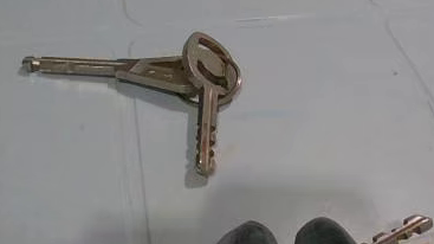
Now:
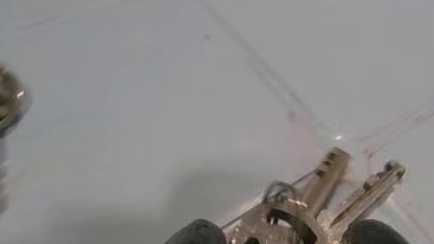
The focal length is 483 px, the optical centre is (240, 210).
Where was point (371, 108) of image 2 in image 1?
out of view
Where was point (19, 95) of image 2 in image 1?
[239, 81]
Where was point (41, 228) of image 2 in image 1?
[241, 198]
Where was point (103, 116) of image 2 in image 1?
[299, 118]
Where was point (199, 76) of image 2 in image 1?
[383, 106]
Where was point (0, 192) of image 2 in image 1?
[212, 158]
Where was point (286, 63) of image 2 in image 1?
out of view
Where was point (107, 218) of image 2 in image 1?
[294, 207]
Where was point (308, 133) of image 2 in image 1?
out of view
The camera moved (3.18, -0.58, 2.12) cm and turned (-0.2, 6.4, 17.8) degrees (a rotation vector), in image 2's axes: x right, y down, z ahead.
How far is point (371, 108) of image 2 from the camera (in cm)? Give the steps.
In image 1: out of view, so can't triangulate
Depth ≈ 15.1 cm
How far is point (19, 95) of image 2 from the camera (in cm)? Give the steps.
In image 1: (239, 81)
Lens distortion: small
Without the rotation = (239, 81) rotated by (0.2, -6.4, -17.8) degrees = (145, 93)
Parallax in x = 145 - 19 = 126 px
Pixels from centre = 145 - 240 = -95 px
Depth = (focal length · move right - pixels from centre · move ahead) / parallax = (483 · 3.18 - (-95) · 2.12) / 126 = (1535.94 - (-201.4)) / 126 = 1737.34 / 126 = 13.8 cm
